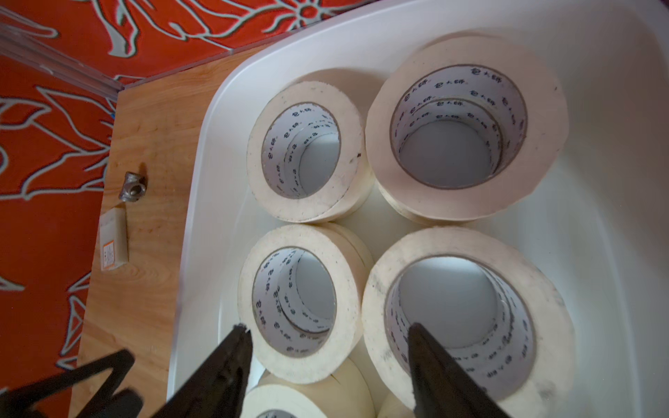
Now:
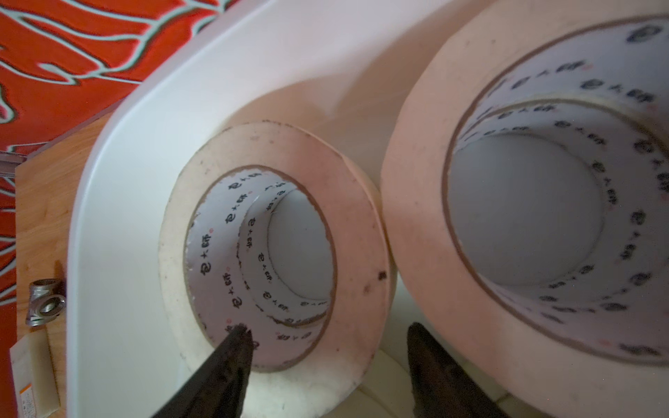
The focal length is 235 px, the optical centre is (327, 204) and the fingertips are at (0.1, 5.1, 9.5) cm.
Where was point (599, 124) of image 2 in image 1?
[482, 116]
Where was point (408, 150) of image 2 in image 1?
[380, 104]
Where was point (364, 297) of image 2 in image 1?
[349, 164]
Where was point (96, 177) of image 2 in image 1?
[220, 100]
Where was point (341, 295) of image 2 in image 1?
[339, 163]
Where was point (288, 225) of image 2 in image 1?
[312, 158]
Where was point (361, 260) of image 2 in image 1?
[351, 148]
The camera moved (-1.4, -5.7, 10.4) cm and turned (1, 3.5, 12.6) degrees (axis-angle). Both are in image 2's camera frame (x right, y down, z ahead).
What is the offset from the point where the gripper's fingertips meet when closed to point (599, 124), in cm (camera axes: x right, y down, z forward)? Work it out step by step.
Match in image 1: (482, 116)
Lens distortion: small
With the camera's turn undone = (482, 116) rotated by (-1, -3.5, -12.6) degrees = (440, 95)
Shift in x = 440 − 599 = -159 px
Pixels from centre = 440 − 327 = 113 px
Depth = (focal length × move right − pixels from centre × move ahead) ÷ shift = (235 × (-1.4) − 113 × 10.4) ÷ (-159) = (-329 − 1175.2) ÷ (-159) = -1504.2 ÷ (-159) = 9.5 cm
Right of the camera ≈ 11.1 cm
Down from the camera ≈ -3.0 cm
Offset = (right, down, depth) − fingertips = (11.1, -3.0, 9.5) − (0.1, 5.1, 9.5) = (11.0, -8.1, 0.0) cm
Would the fingertips close on that exact spot? no
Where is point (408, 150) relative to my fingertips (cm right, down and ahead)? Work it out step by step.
Match in image 1: (380, 104)
Lens distortion: small
With the camera's turn undone = (380, 104) rotated by (-1, -3.5, -12.6) degrees = (343, 102)
Shift in x = 343 − 408 = -65 px
Pixels from centre = 343 − 327 = 16 px
Depth = (focal length × move right − pixels from centre × move ahead) ÷ shift = (235 × (-1.4) − 16 × 10.4) ÷ (-65) = (-329 − 166.4) ÷ (-65) = -495.4 ÷ (-65) = 7.6 cm
Right of the camera ≈ 2.6 cm
Down from the camera ≈ -1.6 cm
Offset = (right, down, depth) − fingertips = (2.6, -1.6, 7.6) − (0.1, 5.1, 9.5) = (2.5, -6.7, -1.9) cm
Would the fingertips close on that exact spot? no
